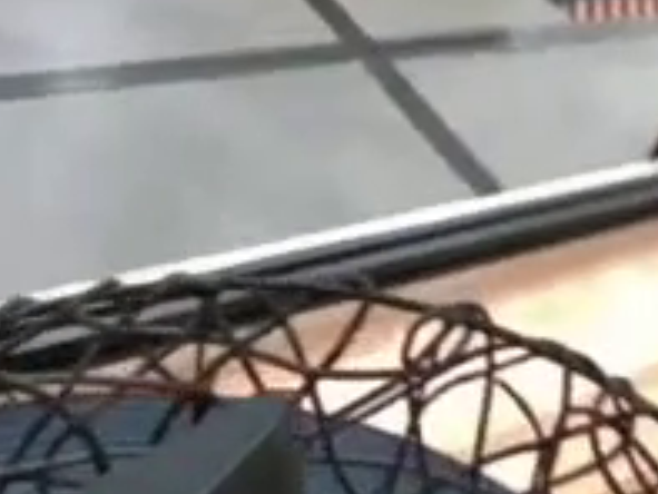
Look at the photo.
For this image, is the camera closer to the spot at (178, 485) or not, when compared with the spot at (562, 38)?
yes
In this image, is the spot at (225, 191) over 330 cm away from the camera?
no
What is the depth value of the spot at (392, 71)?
approx. 231 cm
